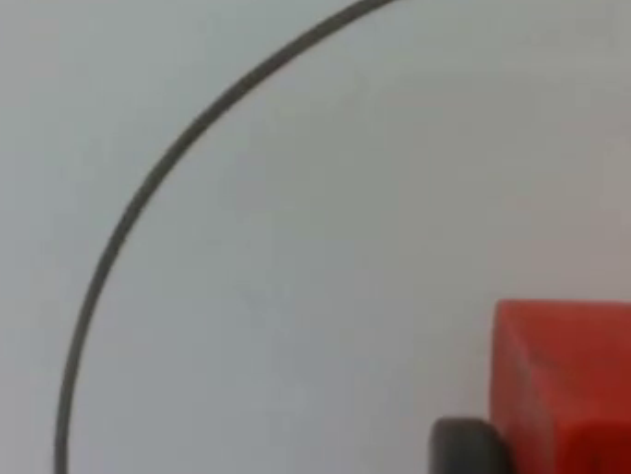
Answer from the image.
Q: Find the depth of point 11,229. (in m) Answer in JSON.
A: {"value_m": 0.146}
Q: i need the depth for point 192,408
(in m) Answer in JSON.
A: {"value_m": 0.146}
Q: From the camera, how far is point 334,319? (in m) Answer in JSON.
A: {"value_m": 0.144}
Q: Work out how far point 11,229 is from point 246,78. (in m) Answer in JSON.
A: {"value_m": 0.036}
